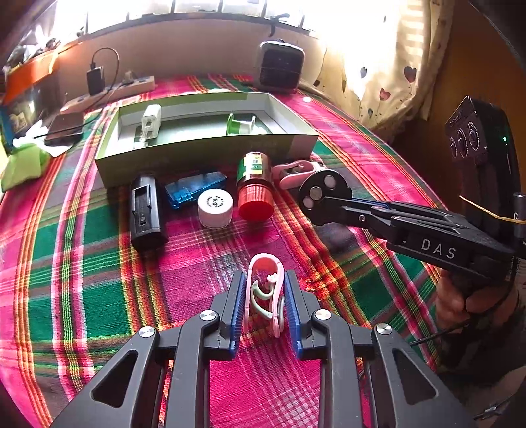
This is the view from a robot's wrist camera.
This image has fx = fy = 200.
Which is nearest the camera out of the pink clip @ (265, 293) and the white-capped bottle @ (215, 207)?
Should be the pink clip.

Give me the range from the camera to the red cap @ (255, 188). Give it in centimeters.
15.1 centimeters from the camera.

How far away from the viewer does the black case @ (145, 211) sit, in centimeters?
Roughly 12.8 centimeters.

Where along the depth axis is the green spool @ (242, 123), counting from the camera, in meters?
0.225 meters or so.

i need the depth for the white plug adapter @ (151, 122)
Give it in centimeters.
Somewhere near 19.6 centimeters.

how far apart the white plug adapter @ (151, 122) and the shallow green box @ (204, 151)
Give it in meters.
I'd say 0.097 meters.

